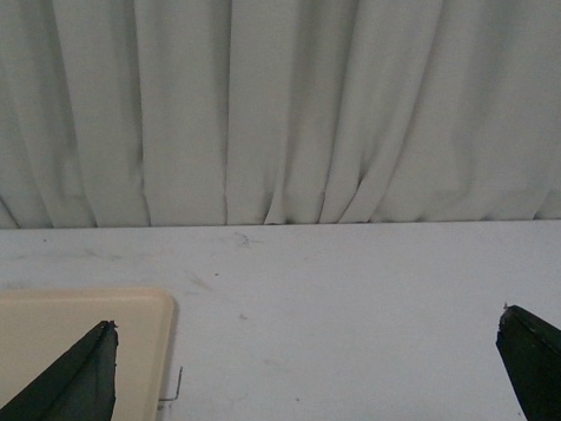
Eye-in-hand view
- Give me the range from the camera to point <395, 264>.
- about 56.1cm
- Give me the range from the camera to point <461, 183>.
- about 60.6cm
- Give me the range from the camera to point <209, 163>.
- about 55.8cm
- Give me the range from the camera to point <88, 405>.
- about 8.1cm
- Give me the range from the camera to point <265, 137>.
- about 53.6cm
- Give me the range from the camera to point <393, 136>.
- about 54.8cm
